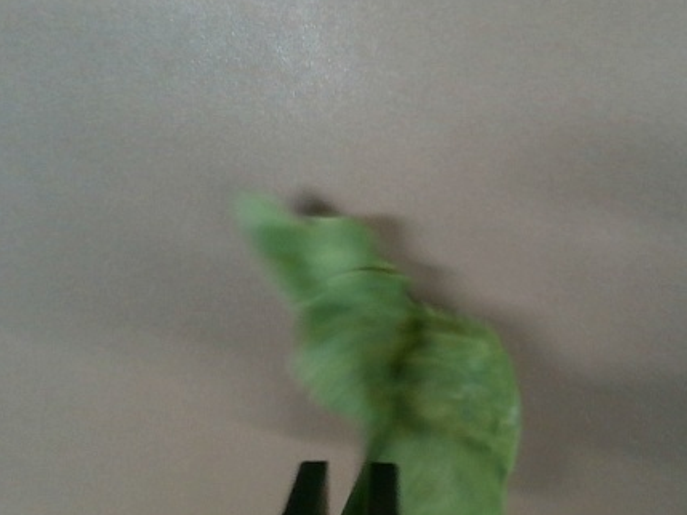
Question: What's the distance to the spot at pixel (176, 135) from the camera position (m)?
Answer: About 0.259 m.

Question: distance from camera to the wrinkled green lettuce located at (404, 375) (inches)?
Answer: About 8.8 in.

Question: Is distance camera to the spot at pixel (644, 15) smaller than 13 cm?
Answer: No.

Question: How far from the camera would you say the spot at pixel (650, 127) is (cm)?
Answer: About 21.4 cm.

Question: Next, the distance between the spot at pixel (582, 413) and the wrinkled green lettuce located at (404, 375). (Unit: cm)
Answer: About 8.1 cm.

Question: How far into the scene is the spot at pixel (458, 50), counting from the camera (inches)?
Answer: About 8.8 in.

